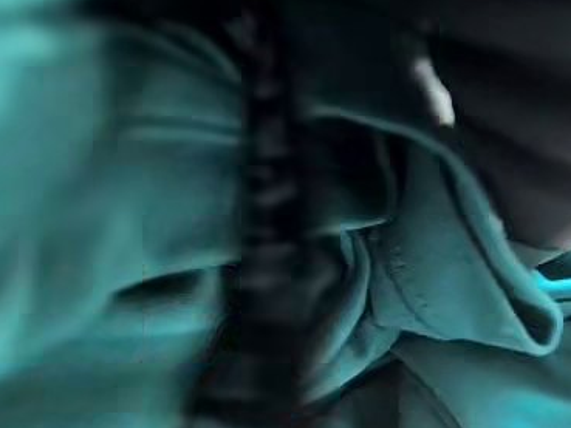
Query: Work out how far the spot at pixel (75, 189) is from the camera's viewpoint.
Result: Maybe 3.1 in.
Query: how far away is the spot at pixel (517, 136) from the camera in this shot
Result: Close to 3.0 in.
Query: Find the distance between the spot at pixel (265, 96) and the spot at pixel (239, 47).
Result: The distance is about 0.3 in.
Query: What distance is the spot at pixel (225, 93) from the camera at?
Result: Approximately 3.4 in.
